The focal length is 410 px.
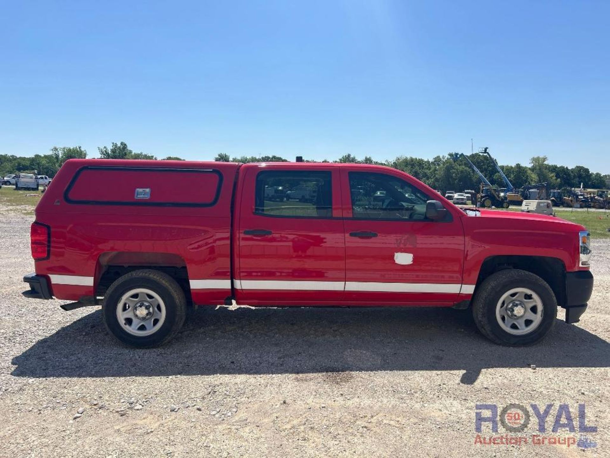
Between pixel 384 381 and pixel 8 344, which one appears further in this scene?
pixel 8 344

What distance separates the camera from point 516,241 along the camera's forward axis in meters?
4.35

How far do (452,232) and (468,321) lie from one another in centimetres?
159

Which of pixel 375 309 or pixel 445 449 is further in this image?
pixel 375 309

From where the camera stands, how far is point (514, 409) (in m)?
3.25

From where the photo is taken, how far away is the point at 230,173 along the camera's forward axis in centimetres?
445

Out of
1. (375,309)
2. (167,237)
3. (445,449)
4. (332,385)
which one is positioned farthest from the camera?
(375,309)

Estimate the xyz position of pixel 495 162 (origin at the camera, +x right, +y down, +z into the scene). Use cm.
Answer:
(2441, -853, 5191)

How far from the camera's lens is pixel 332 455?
267 cm

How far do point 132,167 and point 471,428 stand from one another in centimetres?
404

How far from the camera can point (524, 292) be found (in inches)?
173

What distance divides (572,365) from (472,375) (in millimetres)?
1132

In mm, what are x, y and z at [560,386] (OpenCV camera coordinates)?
(2279, 1405, 3607)

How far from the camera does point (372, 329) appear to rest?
4926 mm

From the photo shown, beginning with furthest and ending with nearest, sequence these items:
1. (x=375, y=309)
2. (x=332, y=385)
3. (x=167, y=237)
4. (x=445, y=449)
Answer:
1. (x=375, y=309)
2. (x=167, y=237)
3. (x=332, y=385)
4. (x=445, y=449)

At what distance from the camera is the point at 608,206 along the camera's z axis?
142 feet

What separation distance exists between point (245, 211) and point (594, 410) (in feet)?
11.6

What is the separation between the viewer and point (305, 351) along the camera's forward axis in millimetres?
4270

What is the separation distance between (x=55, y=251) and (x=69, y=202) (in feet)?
1.75

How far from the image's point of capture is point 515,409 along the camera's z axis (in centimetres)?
325

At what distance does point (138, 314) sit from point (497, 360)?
3.74 m

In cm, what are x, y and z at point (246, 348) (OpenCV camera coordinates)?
(-63, 128, 434)

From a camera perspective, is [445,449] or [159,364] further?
[159,364]
